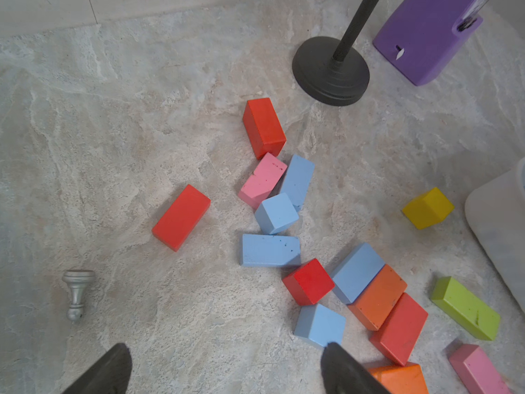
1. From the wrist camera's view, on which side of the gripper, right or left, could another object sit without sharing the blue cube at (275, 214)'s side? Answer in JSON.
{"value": "left"}
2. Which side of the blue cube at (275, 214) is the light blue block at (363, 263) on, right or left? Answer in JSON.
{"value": "right"}
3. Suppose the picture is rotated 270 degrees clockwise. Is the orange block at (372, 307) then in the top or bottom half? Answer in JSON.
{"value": "top"}
